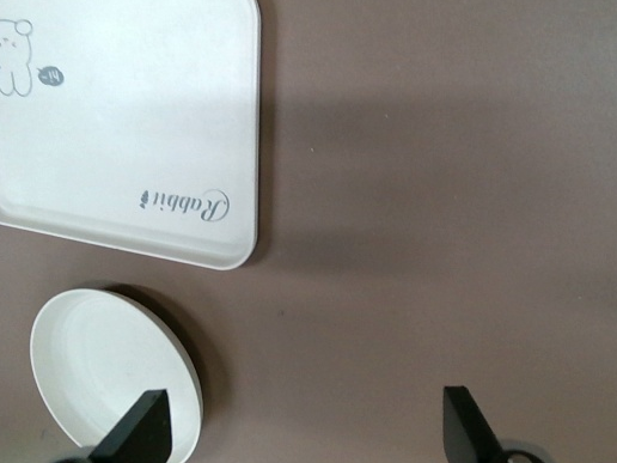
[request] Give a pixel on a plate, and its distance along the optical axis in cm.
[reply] x=109, y=382, 49.0 cm
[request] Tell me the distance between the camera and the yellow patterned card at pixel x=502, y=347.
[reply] I don't see a yellow patterned card.
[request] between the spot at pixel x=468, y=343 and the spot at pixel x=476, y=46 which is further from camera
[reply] The spot at pixel x=468, y=343.
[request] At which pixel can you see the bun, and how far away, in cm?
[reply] There isn't a bun in this view.
